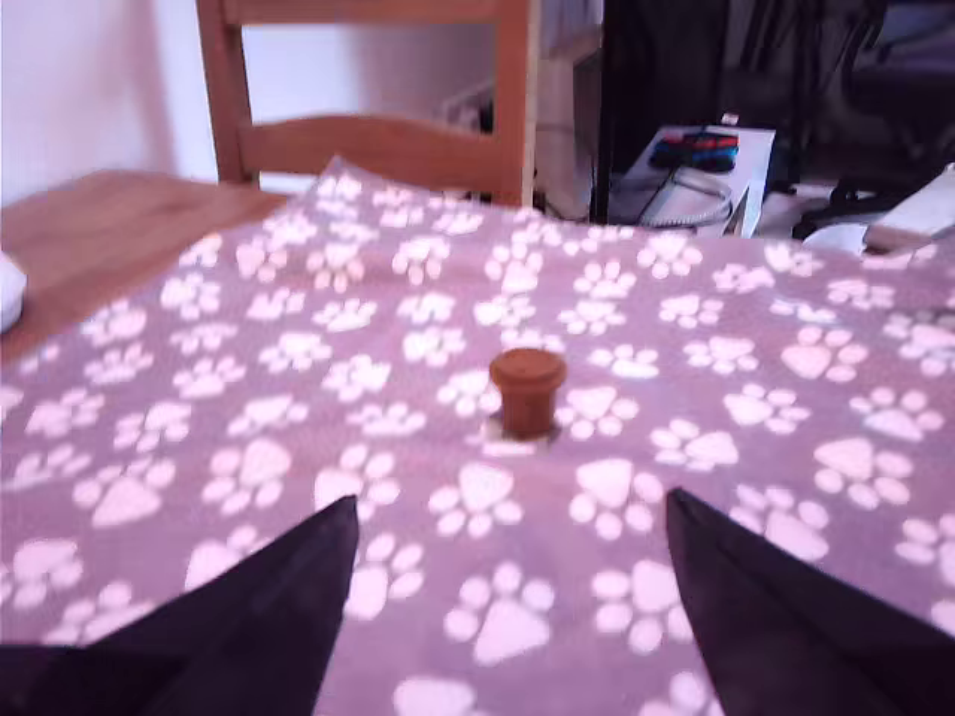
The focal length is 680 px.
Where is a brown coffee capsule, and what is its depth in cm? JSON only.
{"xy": [528, 376], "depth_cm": 25.3}
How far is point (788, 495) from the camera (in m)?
0.235
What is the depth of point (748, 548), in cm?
10.3
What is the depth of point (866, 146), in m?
2.410
